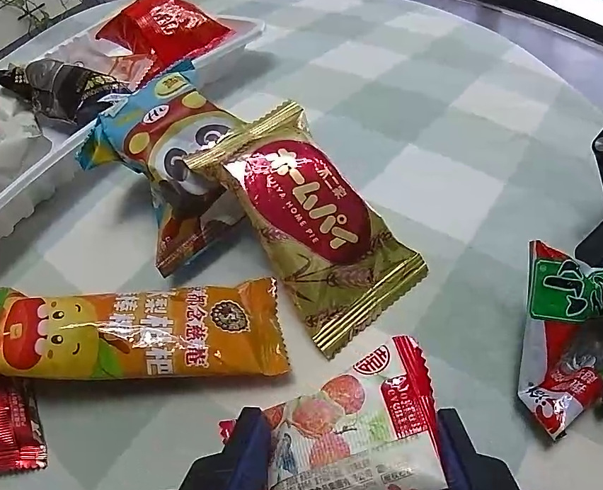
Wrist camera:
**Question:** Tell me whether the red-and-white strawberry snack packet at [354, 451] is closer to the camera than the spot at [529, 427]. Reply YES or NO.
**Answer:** YES.

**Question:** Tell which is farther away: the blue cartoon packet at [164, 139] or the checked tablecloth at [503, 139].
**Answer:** Looks like the checked tablecloth.

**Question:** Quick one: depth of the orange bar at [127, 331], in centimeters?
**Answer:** The orange bar at [127, 331] sits about 15 centimeters away.

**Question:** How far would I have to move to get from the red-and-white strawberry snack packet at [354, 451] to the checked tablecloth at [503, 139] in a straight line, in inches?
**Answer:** It comes to 9 inches.

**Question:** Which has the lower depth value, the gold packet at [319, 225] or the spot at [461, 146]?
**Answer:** The gold packet at [319, 225] is in front.

